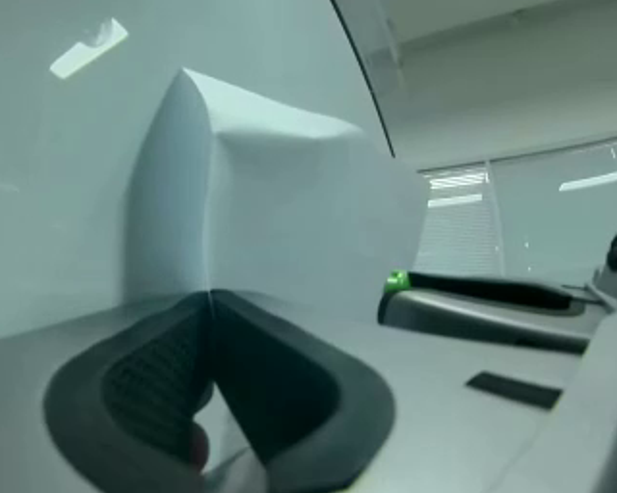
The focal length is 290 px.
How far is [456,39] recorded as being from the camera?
6.151ft

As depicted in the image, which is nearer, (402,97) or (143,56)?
(143,56)

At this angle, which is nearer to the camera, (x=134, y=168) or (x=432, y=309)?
(x=134, y=168)

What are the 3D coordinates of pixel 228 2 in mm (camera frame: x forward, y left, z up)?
(116, 35, 130)

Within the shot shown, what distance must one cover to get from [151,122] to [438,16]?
2408 millimetres

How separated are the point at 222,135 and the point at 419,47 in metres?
2.585

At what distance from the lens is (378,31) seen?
5.934 feet

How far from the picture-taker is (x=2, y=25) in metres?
0.030

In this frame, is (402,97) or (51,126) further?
(402,97)

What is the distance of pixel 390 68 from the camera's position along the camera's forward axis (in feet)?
6.844

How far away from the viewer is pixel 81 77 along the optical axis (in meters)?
0.055

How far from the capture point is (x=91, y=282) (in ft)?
0.225

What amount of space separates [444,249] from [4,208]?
207.4 centimetres

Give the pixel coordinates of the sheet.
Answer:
[209, 172]

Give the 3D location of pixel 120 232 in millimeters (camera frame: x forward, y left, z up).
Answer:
(84, 61, 2)

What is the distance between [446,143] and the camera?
192.0 cm

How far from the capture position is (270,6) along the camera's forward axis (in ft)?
0.529

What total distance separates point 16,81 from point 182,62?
0.224 feet
